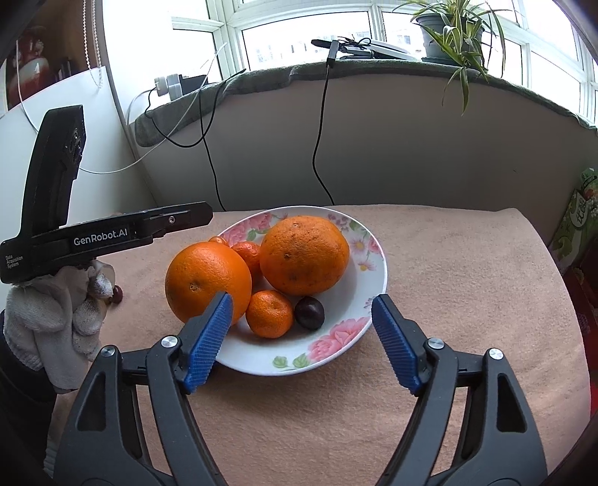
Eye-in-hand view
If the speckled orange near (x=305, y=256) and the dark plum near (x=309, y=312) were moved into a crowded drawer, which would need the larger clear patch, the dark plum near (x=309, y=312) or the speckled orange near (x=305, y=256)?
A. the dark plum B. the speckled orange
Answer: B.
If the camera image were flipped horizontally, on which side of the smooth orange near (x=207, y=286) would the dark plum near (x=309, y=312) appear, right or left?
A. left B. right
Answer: A.
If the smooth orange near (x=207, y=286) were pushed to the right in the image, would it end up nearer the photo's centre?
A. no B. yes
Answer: B.
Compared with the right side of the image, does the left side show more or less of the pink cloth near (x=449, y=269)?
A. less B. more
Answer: A.
